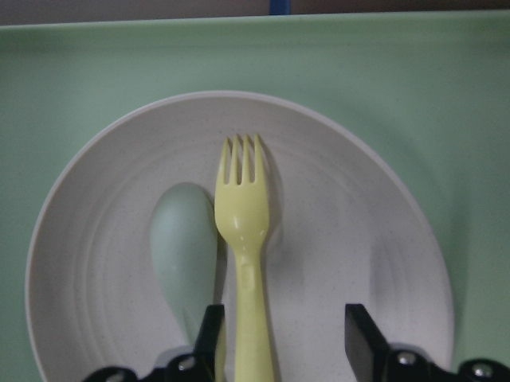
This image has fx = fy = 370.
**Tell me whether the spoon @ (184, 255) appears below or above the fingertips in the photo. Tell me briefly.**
In the photo, the spoon @ (184, 255) is above the fingertips.

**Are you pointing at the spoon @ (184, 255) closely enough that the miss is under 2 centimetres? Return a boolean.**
False

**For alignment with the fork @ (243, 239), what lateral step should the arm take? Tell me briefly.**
Maybe 1.8 centimetres to the left.

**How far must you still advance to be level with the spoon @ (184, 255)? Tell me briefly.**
Still 2.2 centimetres.

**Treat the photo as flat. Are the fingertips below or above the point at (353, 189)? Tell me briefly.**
In the photo, the fingertips are below the point at (353, 189).

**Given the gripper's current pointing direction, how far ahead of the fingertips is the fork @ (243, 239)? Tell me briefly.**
1.7 centimetres in the pointing direction.

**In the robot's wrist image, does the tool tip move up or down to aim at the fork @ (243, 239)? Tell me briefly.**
Up, as the camera sees it.

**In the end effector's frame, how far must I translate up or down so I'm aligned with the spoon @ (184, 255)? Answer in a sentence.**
You'd move 2.5 centimetres up.

